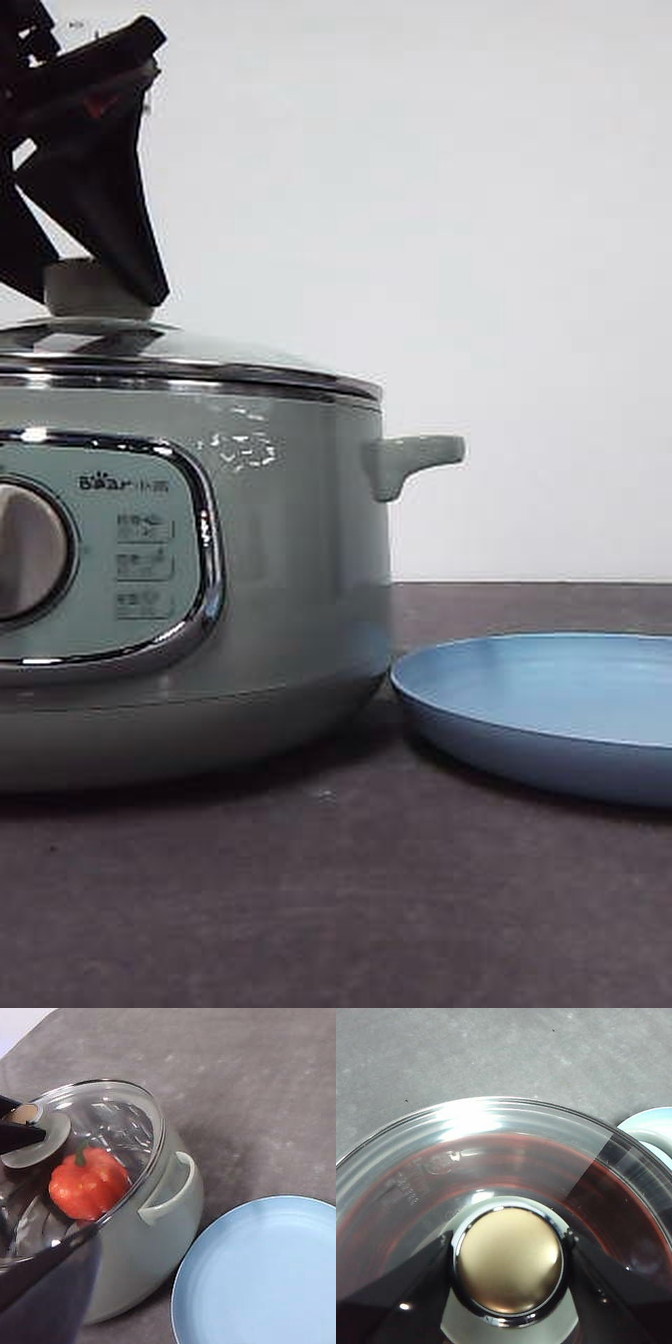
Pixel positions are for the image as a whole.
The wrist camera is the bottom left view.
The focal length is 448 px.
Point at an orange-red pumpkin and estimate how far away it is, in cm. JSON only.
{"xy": [88, 1182], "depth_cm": 46.3}
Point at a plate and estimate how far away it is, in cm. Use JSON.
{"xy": [280, 1290], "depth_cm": 42.6}
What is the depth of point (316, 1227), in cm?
45.6
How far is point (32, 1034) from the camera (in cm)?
99.3
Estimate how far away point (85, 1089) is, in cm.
51.4
